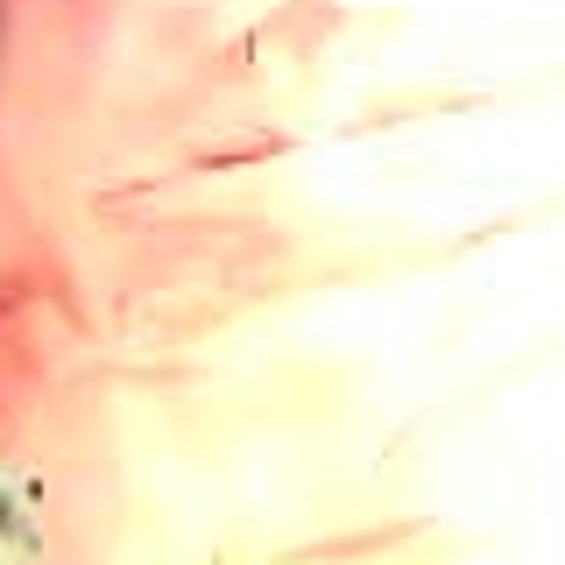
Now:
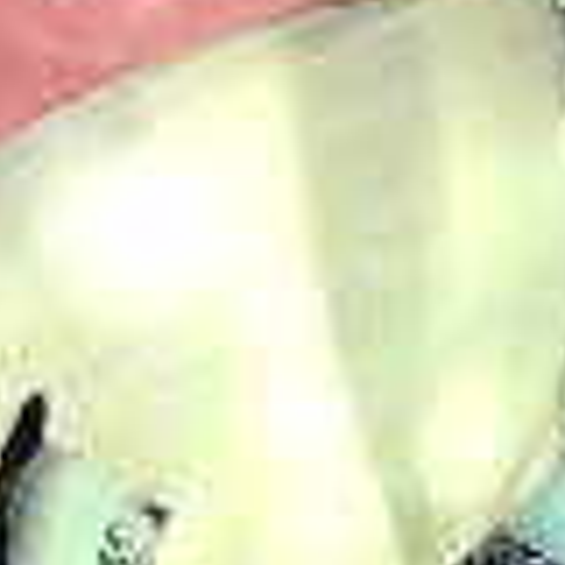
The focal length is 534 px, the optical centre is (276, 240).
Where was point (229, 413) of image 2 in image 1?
out of view
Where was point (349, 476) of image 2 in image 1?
out of view
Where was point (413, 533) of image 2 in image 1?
out of view
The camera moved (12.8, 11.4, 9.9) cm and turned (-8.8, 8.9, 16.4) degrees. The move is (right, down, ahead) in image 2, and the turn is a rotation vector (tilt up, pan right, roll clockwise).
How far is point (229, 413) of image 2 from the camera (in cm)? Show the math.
Same point in image 1: out of view, so can't triangulate
Estimated depth ≈ 19.2 cm
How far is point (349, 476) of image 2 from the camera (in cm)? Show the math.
Same point in image 1: out of view, so can't triangulate
Estimated depth ≈ 23.5 cm
